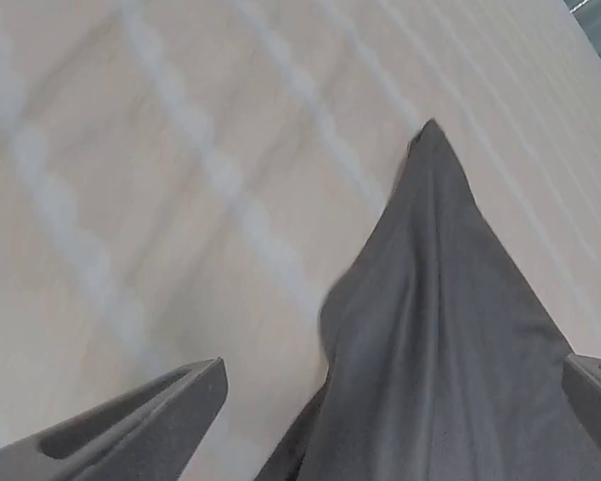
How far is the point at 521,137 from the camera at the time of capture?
337 millimetres

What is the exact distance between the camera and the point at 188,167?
0.178m

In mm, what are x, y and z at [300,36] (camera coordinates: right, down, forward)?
(-5, -139, 231)

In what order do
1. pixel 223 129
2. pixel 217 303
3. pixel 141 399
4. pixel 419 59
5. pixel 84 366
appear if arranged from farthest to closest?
pixel 419 59
pixel 223 129
pixel 217 303
pixel 84 366
pixel 141 399

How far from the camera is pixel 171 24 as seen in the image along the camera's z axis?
0.190m

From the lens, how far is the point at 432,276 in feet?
0.703

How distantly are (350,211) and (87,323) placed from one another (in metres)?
0.143

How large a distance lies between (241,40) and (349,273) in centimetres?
15.3

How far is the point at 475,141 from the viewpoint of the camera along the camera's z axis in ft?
0.953

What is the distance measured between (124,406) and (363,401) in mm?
131

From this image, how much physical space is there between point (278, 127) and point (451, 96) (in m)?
0.184

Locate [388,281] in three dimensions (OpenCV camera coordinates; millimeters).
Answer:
(48, 23, 202)

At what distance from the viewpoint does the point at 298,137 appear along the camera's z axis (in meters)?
0.209

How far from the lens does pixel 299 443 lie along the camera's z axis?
0.162 metres

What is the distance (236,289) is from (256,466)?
8.0cm

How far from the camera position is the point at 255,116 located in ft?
0.657

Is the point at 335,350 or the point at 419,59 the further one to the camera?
the point at 419,59

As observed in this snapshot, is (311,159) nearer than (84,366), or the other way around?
(84,366)

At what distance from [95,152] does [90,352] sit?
0.277ft

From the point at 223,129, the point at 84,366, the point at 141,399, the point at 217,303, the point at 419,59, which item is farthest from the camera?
the point at 419,59

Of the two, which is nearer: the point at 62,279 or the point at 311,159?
the point at 62,279

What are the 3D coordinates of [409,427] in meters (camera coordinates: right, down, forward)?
(0.054, 0.103, 0.184)

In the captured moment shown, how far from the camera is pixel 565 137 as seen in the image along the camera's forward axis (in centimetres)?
40.3
